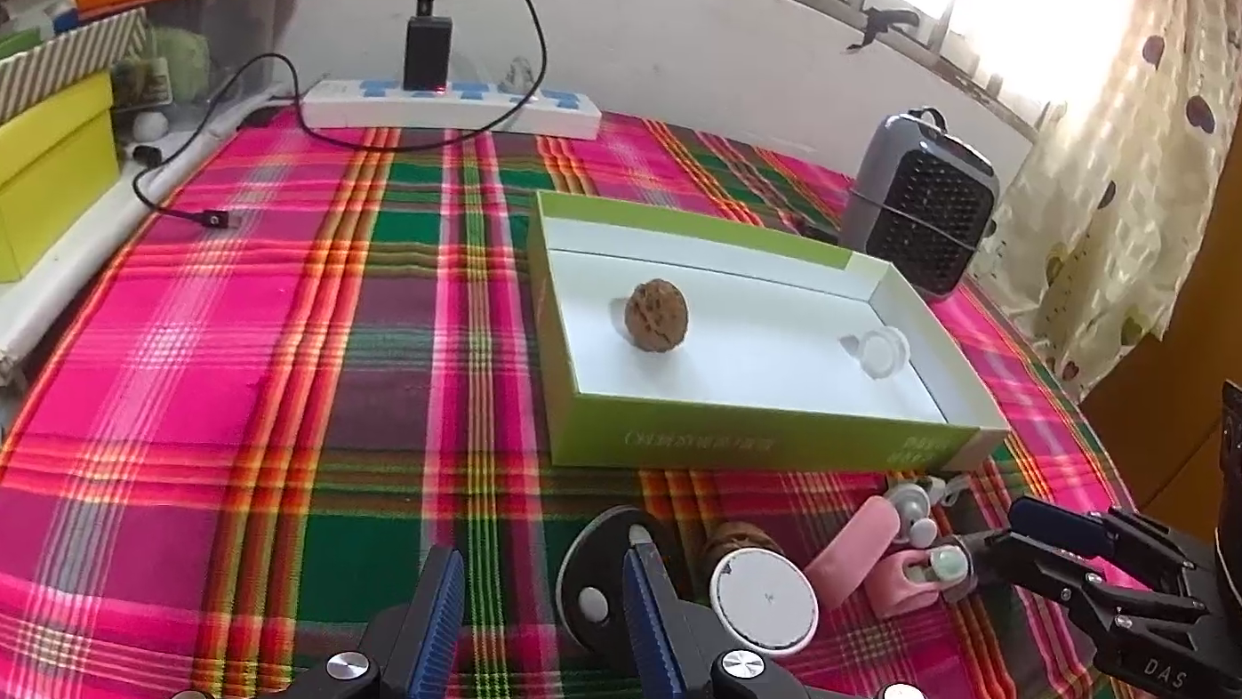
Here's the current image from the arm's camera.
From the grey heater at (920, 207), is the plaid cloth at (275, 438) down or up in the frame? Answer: down
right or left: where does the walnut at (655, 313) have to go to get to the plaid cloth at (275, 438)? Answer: left
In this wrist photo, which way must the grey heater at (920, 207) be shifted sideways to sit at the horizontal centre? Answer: left
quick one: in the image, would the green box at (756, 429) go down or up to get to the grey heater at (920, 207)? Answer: up
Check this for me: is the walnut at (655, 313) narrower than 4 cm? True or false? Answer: true
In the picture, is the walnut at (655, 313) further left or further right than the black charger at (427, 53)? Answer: right
